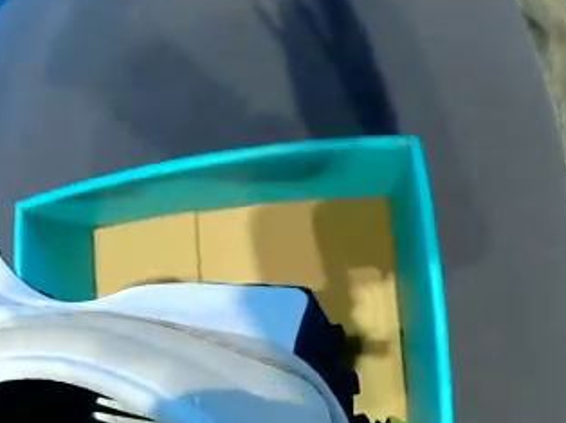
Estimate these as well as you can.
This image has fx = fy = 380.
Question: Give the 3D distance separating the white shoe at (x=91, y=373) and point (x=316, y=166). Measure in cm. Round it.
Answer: About 25 centimetres apart.

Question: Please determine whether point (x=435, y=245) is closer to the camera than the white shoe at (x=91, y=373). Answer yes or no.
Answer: No.

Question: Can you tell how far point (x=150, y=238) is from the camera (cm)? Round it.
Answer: It's roughly 43 centimetres from the lens.

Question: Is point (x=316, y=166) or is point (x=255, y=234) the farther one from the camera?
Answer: Looks like point (x=255, y=234).

